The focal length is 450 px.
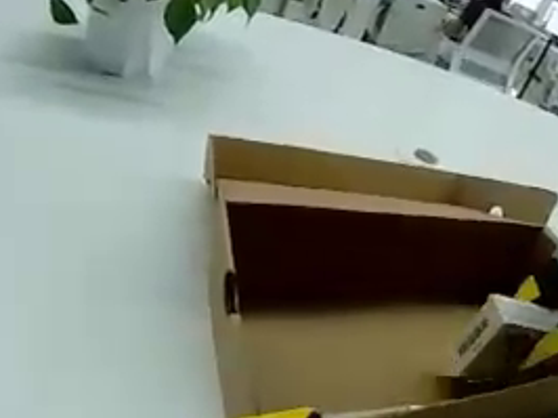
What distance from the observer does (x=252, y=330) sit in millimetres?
312

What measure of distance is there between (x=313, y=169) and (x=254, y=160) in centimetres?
6.2

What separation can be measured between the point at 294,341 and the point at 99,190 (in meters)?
0.233

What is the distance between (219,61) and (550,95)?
9.520 feet

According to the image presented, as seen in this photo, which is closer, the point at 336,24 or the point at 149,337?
the point at 149,337

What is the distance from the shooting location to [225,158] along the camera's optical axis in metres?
0.425

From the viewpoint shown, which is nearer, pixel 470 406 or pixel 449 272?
pixel 470 406

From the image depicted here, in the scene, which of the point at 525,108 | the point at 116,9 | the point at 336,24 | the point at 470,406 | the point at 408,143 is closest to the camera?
the point at 470,406

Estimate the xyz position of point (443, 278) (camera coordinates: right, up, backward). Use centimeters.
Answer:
(14.1, -6.1, -36.2)

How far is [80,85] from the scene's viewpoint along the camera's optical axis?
55.0 cm

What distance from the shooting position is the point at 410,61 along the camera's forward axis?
3.396 ft

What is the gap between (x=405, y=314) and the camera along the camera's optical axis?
35.1 centimetres

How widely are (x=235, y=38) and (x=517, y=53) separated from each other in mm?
2308

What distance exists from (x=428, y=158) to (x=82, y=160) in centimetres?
46.2

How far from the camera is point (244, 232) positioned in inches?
11.69

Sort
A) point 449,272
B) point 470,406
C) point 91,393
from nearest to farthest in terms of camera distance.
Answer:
1. point 470,406
2. point 91,393
3. point 449,272

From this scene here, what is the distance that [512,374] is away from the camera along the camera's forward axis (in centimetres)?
26.7

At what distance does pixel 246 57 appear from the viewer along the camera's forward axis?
75.9cm

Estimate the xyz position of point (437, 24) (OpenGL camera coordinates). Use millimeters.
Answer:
(1028, 1306, -2757)

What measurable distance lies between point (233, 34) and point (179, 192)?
540 mm

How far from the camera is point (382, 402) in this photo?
0.279 m

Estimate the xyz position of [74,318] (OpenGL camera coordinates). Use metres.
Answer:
(-0.153, -0.073, -0.289)

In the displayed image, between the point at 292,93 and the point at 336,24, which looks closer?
the point at 292,93
